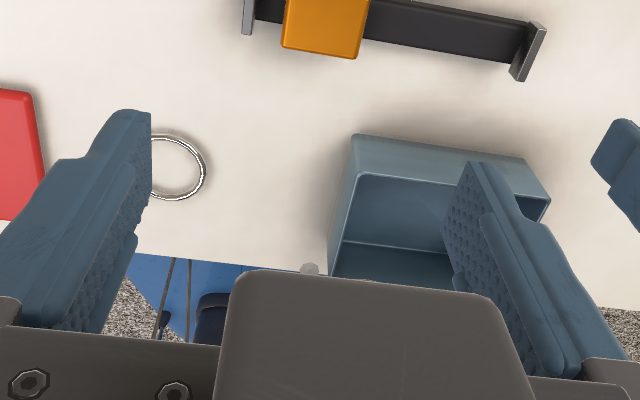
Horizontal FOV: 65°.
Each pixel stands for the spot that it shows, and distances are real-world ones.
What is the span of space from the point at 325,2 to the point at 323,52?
0.027 m

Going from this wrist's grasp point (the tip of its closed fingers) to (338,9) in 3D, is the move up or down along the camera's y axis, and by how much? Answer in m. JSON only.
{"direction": "up", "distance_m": 0.092}

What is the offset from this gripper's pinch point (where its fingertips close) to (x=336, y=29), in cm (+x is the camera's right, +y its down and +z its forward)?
(1.3, -8.4, 11.3)

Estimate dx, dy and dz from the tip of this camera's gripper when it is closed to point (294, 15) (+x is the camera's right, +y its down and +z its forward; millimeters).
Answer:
(-10, -90, 108)

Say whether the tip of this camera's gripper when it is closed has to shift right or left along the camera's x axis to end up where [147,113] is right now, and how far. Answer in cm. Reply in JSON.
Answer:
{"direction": "left", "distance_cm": 4.5}

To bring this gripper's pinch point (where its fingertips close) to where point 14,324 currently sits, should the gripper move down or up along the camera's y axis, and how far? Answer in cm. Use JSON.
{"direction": "down", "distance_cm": 2.8}

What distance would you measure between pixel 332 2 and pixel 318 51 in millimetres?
27

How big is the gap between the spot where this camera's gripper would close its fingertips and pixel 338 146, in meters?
0.201

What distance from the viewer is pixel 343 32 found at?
27.2cm

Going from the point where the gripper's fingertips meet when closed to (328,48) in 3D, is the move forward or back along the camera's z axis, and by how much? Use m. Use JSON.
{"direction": "forward", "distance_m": 0.119}

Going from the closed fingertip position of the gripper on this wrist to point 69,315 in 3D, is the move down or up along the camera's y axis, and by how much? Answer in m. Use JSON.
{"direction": "down", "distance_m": 0.031}

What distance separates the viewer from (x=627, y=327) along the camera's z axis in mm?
1644

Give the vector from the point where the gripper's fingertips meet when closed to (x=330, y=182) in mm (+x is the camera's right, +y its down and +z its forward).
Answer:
(12, -5, 216)

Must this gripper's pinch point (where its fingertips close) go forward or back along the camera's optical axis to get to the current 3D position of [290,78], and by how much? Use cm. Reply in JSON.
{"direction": "forward", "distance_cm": 16.8}

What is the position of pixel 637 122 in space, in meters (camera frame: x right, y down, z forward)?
(0.220, -0.054, 0.349)

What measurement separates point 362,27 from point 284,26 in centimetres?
4.2

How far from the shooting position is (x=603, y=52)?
12.56 inches

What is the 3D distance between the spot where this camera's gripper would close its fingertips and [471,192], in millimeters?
50

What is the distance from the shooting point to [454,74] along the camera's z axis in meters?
0.326

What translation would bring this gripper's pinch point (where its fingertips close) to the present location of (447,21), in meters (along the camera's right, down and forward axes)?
(0.078, -0.095, 0.133)
